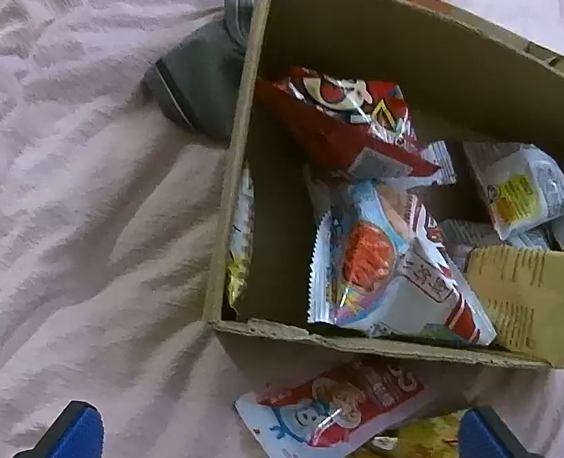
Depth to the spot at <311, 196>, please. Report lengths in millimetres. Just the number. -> 258
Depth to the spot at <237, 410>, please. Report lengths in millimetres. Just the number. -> 211
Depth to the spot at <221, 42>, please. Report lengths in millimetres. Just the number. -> 318
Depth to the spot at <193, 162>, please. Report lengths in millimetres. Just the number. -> 295
